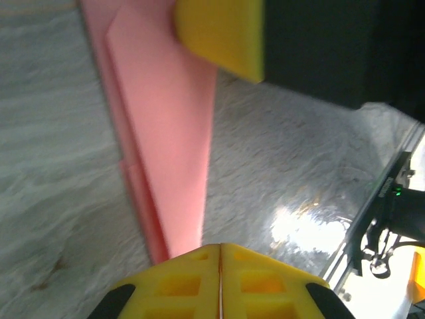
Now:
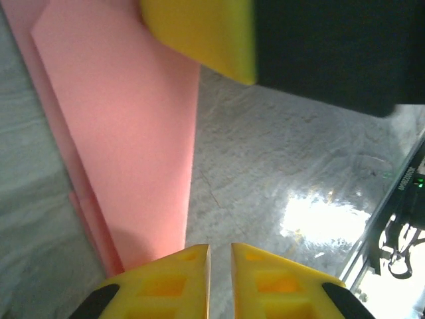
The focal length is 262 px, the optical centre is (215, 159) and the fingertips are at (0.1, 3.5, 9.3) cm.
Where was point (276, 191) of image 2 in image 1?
[271, 185]
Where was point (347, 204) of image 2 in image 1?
[332, 205]
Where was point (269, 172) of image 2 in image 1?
[265, 167]
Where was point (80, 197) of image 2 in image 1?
[128, 166]
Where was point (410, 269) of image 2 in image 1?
[389, 269]
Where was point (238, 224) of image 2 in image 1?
[239, 211]
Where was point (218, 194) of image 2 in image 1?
[223, 182]
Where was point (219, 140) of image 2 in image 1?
[226, 135]
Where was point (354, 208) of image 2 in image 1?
[339, 210]
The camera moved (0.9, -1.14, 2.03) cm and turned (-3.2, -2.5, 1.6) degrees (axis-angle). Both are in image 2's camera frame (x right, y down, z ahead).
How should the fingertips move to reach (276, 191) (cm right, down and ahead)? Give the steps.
Same point in image 1: (271, 185)
Lens distortion: small
Without the rotation = (271, 185) rotated by (3.2, 2.5, -1.6) degrees = (283, 169)
Parallax in y = 169 - 191 = -22 px
Pixels from centre = 169 - 159 = 10 px
Depth = (focal length * move down - pixels from centre * move ahead) / parallax = (262 * (-1.14) - 10 * 2.03) / (-22) = (-298.68 - 20.3) / (-22) = -318.98 / (-22) = 14.5 cm
Right of the camera = (x - centre x) * depth / focal length = (276 - 215) * 14.5 / 262 = 3.4 cm
Down from the camera = (y - centre y) * depth / focal length = (191 - 159) * 14.5 / 262 = 1.8 cm
Offset = (right, down, depth) - fingertips = (3.4, 1.8, 14.5) - (0.1, 3.5, 9.3) = (3.3, -1.7, 5.2) cm
Between the fingers? no
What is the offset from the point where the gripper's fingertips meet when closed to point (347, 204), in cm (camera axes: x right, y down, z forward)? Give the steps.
Same point in image 1: (332, 205)
Lens distortion: small
Without the rotation = (332, 205) rotated by (3.2, 2.5, -1.6) degrees = (346, 187)
Parallax in y = 187 - 204 = -17 px
Pixels from centre = 187 - 159 = 28 px
Depth = (focal length * move down - pixels from centre * move ahead) / parallax = (262 * (-1.14) - 28 * 2.03) / (-17) = (-298.68 - 56.84) / (-17) = -355.52 / (-17) = 20.9 cm
Right of the camera = (x - centre x) * depth / focal length = (347 - 215) * 20.9 / 262 = 10.5 cm
Down from the camera = (y - centre y) * depth / focal length = (204 - 159) * 20.9 / 262 = 3.6 cm
Offset = (right, down, depth) - fingertips = (10.5, 3.6, 20.9) - (0.1, 3.5, 9.3) = (10.4, 0.1, 11.6) cm
Between the fingers? no
